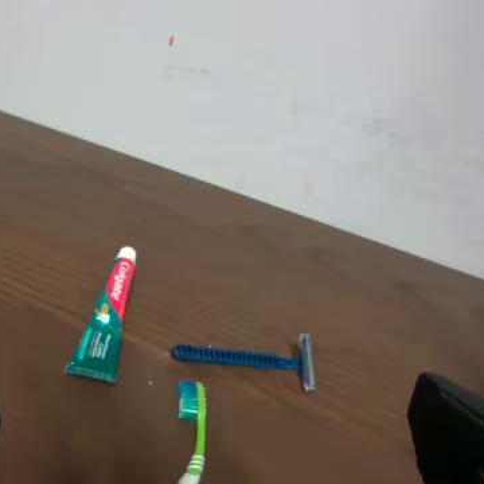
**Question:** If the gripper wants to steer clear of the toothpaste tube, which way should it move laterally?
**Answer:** right

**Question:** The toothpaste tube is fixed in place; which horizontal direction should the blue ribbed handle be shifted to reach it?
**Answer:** left

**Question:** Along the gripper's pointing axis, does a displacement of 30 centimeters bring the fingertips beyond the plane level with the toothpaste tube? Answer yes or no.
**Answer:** Yes.

